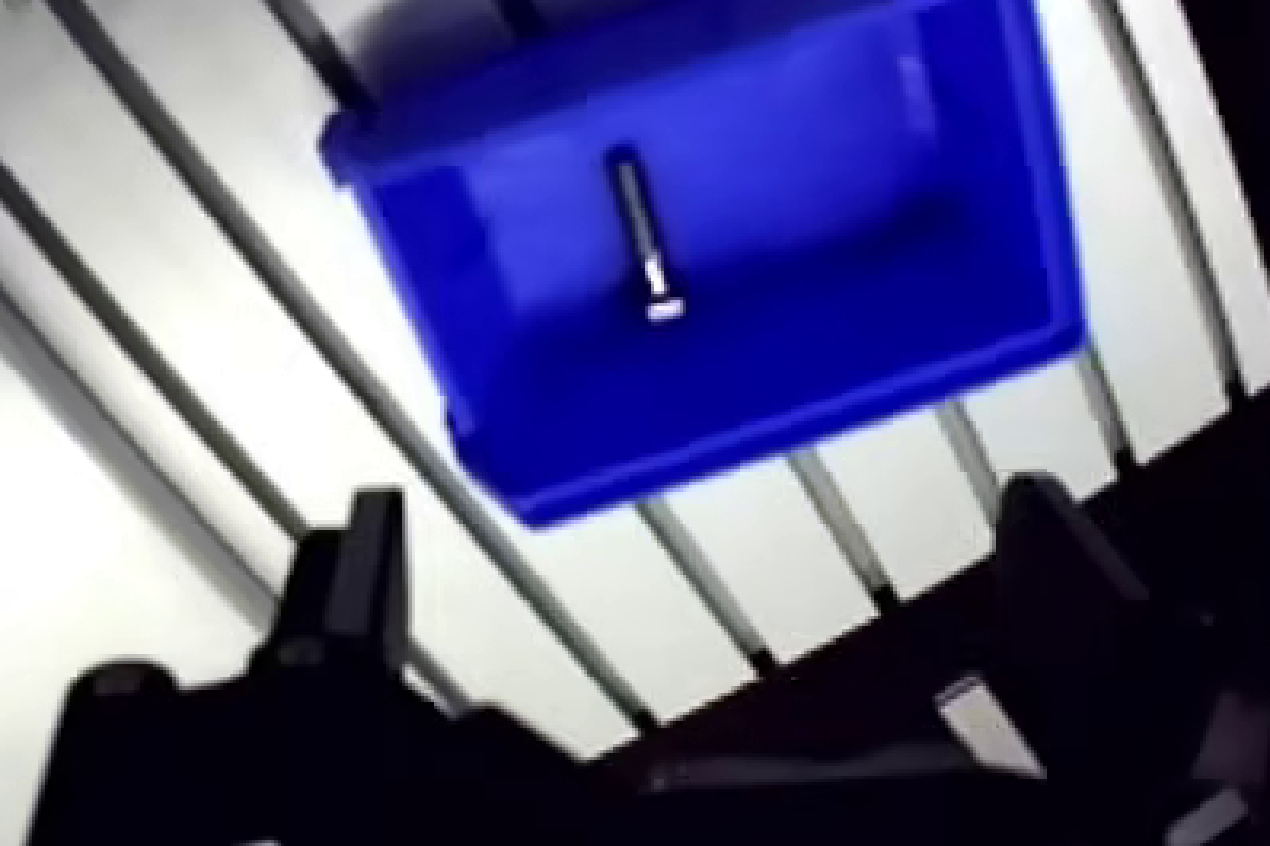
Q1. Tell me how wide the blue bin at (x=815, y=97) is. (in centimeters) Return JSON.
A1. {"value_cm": 11.5}

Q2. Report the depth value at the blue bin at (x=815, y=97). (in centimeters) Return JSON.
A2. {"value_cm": 32.6}

